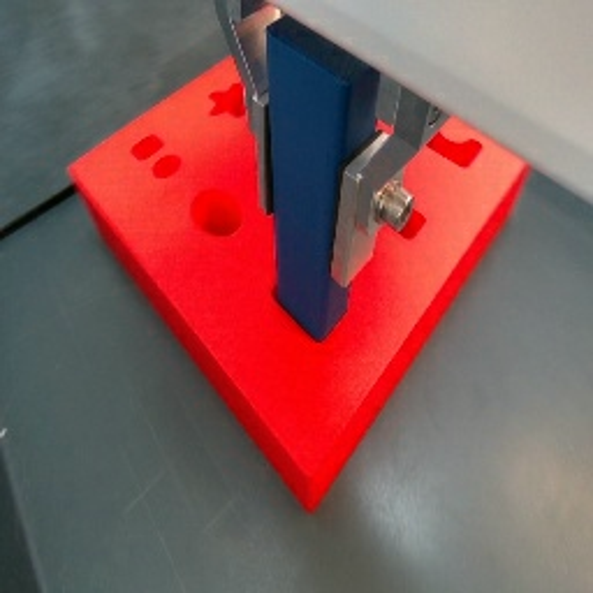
Estimate how far from the lens the flat red block at (269, 348) is. (in cm) No need to be exact. Number only.
18
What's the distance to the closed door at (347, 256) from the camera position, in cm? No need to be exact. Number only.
no closed door in this image
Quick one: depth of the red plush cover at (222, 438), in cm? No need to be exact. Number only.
red plush cover not visible
